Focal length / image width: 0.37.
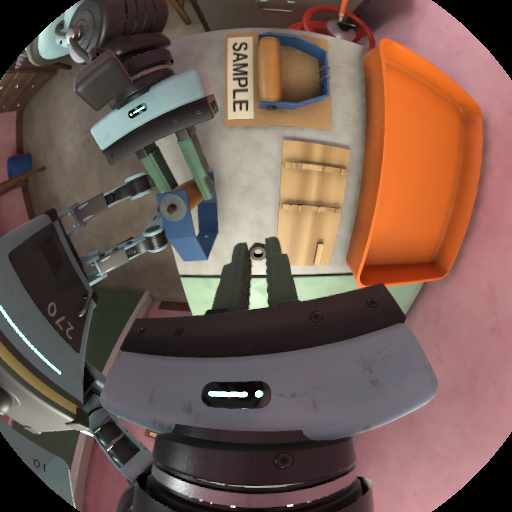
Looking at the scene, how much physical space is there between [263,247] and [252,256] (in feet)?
0.039

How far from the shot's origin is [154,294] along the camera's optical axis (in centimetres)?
146.2

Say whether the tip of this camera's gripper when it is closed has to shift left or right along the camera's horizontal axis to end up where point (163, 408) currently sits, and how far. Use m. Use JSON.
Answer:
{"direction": "left", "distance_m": 0.028}

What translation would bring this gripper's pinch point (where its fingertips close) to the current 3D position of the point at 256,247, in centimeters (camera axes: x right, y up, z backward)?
(-0.1, 0.2, 0.7)

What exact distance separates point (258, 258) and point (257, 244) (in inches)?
0.46

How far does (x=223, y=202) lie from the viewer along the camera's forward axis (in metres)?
0.266

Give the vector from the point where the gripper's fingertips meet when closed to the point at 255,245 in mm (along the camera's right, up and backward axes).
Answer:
(-2, 4, 7)

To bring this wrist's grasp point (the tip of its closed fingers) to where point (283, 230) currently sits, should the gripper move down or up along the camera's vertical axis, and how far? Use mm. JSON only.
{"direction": "up", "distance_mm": 35}

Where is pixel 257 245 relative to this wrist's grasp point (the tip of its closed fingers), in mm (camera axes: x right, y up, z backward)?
(-1, 4, 7)

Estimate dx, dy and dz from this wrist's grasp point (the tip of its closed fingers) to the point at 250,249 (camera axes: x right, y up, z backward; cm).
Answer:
(-0.6, 0.1, 0.4)

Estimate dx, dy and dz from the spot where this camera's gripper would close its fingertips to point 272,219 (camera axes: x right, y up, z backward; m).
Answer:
(0.023, 0.051, -0.128)

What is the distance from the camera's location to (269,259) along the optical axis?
0.387ft

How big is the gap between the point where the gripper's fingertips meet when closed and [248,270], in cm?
2.7

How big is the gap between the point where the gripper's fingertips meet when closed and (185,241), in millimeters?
75

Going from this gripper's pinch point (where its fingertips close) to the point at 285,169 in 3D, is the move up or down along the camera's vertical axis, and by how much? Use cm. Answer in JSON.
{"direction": "up", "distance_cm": 11.4}

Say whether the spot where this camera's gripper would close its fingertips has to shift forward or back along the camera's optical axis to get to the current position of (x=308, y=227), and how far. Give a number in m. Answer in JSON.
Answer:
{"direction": "forward", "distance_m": 0.128}

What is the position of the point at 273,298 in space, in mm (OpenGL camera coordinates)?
(8, -20, -88)

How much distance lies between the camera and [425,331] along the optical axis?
0.332 metres

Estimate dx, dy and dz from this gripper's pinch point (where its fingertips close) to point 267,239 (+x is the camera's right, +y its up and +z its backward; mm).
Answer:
(7, 8, 10)
